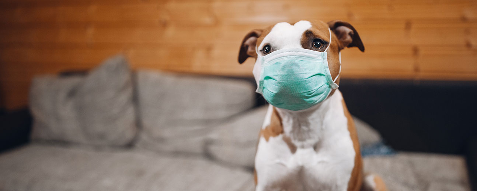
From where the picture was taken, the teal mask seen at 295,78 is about 23.6 in away.
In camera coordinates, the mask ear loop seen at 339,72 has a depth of 26.6 in.
